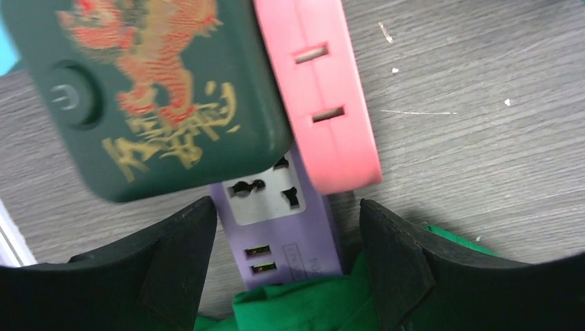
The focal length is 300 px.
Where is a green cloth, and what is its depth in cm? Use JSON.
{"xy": [325, 303], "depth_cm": 13.2}
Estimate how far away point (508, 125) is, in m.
0.14
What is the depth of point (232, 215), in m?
0.14
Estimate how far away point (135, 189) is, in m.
0.07
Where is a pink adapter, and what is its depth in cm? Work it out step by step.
Pixel: (303, 24)
Endpoints: (283, 100), (359, 81)
Span in pixels = √((359 − 283)² + (100 − 81)²) = 78 px
Physical span ≈ 1.6 cm
Depth = focal length × physical span ÷ span in pixels = 300 × 1.6 ÷ 78 = 6.2 cm
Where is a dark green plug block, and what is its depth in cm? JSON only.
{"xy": [149, 68], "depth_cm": 6.2}
